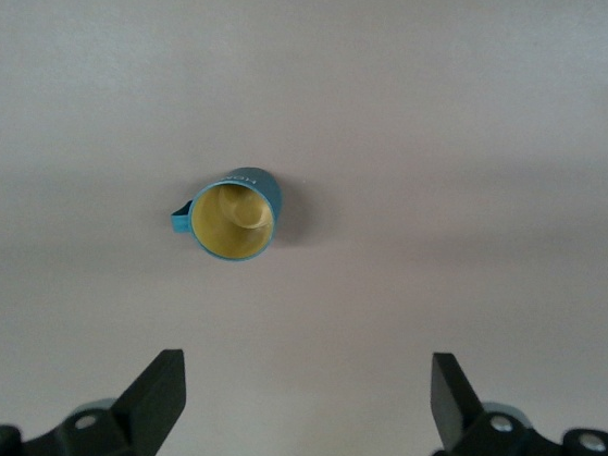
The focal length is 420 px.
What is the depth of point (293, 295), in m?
0.529
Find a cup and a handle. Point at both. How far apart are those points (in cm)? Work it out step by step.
Cup: at (232, 217), depth ≈ 49.9 cm
Handle: at (181, 217), depth ≈ 41.6 cm
Difference across the image ≈ 3.0 cm
Depth difference = 49.9 − 41.6 = 8.3 cm
Total distance = √(difference across the image² + depth difference²) = √(3.0² + 8.3²) = 8.8 cm
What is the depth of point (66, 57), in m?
0.448
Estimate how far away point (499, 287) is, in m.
0.532
